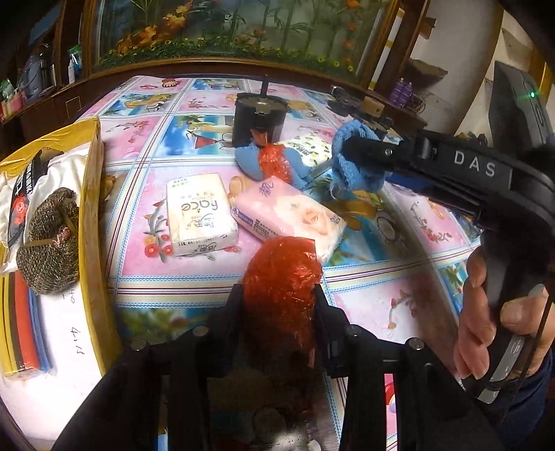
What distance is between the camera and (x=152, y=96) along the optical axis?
12.78 inches

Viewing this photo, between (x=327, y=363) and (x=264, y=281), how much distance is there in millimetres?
51

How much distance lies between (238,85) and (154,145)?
1.124ft

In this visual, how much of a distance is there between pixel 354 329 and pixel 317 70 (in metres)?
1.473

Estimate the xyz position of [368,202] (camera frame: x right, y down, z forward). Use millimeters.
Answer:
(108, -38, 233)

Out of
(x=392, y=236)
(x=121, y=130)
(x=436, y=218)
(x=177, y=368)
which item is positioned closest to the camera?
(x=177, y=368)

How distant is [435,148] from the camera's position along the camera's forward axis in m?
0.072

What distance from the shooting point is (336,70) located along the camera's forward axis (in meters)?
1.061

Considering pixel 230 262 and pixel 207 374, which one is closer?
pixel 207 374

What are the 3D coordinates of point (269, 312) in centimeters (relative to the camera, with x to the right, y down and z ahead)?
(-0.4, 3.8, 10.0)

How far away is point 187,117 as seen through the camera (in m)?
0.274

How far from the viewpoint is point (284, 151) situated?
0.187 metres

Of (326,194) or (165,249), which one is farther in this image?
(326,194)

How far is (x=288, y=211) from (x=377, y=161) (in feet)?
0.232

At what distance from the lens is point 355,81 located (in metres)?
1.116

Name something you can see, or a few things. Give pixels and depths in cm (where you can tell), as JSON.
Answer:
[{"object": "white tissue pack", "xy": [199, 215], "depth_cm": 14.5}, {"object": "white cloth", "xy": [69, 177]}, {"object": "bench", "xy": [399, 298], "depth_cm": 15.9}, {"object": "yellow box", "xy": [92, 194]}, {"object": "pink tissue pack", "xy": [288, 217], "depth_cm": 14.6}]

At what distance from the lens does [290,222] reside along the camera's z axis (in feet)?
0.468

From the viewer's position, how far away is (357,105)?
17.58 inches
